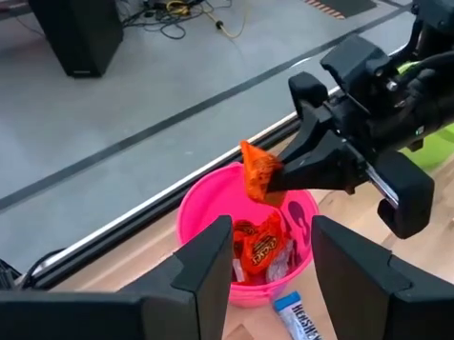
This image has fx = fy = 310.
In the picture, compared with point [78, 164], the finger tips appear lower.
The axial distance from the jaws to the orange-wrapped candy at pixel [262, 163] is 15 cm.
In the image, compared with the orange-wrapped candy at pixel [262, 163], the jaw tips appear lower.
